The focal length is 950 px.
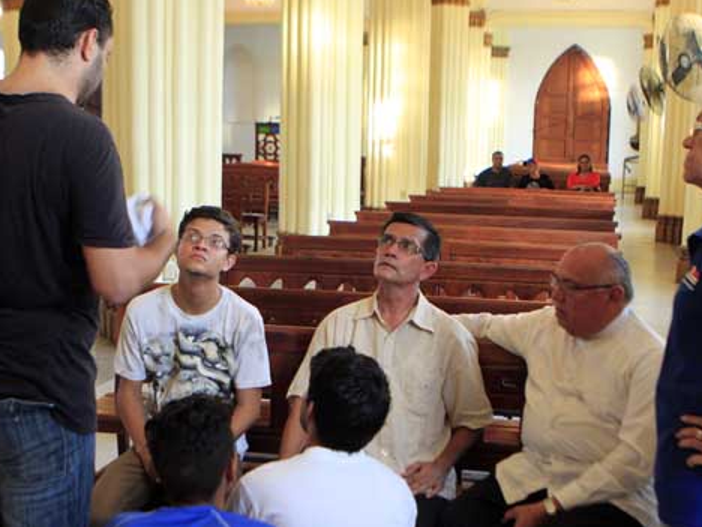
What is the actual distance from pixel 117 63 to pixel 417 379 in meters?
4.32

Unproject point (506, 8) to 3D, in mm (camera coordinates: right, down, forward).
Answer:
(4809, -7899, 29350)

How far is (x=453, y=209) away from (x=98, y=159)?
8680 millimetres

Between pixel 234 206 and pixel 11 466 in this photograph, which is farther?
pixel 234 206

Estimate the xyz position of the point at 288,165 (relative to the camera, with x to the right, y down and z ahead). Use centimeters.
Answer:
(-77, -121, 1171)

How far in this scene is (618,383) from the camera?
298cm

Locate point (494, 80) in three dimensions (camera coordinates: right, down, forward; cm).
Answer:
(474, -605, 3135)

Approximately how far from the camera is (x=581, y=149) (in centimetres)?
3193

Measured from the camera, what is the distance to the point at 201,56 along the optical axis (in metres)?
6.85

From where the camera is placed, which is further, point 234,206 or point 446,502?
point 234,206

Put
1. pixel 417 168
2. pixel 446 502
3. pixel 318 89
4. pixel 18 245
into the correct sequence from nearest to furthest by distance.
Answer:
pixel 18 245
pixel 446 502
pixel 318 89
pixel 417 168

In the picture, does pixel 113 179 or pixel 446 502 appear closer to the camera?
pixel 113 179

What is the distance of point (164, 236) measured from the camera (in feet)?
7.20

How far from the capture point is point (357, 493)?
217 centimetres

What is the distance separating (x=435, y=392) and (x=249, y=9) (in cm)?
2557

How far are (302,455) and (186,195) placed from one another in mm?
4921

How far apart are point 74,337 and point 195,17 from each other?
5112 millimetres

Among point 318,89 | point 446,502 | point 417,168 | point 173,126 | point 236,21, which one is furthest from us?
point 236,21

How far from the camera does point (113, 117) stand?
6785 mm

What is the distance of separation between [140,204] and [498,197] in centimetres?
1017

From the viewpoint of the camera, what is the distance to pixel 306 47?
1134 cm

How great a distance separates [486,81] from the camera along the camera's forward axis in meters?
29.8

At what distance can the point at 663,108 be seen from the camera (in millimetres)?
18412
